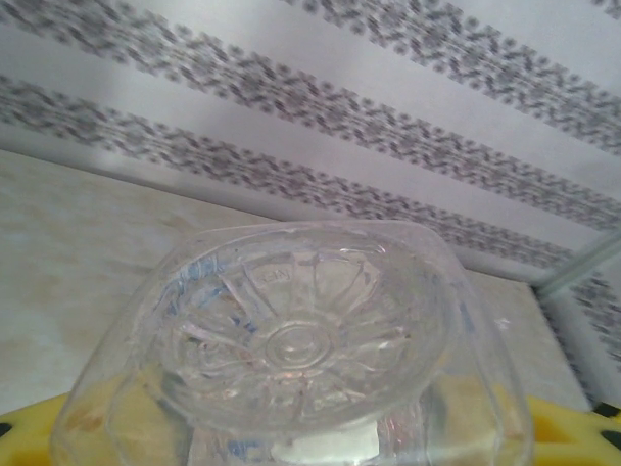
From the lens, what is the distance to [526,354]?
28.32 inches

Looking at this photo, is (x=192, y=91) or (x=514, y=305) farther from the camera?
(x=514, y=305)

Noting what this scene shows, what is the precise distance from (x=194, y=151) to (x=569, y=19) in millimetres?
493

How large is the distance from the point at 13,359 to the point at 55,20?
350mm

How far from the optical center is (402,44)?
0.479 meters

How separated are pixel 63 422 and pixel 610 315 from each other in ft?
3.146

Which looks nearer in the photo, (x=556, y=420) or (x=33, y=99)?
(x=556, y=420)

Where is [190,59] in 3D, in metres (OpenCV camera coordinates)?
(-0.140, -0.202, 0.466)

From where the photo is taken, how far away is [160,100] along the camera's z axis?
1.641 feet

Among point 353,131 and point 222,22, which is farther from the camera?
point 353,131

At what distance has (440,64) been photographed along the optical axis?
0.503m

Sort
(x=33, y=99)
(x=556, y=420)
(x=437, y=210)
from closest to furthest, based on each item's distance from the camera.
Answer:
1. (x=556, y=420)
2. (x=33, y=99)
3. (x=437, y=210)

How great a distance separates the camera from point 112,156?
554mm

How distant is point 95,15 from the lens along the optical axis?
0.421 meters

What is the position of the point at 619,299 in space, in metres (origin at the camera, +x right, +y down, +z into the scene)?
(0.593, 0.129, 0.773)

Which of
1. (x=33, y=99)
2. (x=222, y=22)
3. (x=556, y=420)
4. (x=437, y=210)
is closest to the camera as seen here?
(x=556, y=420)

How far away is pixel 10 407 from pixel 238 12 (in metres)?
0.448

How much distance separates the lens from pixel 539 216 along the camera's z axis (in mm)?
740

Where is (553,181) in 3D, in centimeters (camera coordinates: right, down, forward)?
(40.5, -8.6, 67.6)

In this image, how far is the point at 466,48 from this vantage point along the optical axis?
49.1cm

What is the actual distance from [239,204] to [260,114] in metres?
0.167

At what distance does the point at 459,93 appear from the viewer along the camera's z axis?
536 millimetres

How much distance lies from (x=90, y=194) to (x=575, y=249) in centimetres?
89.7
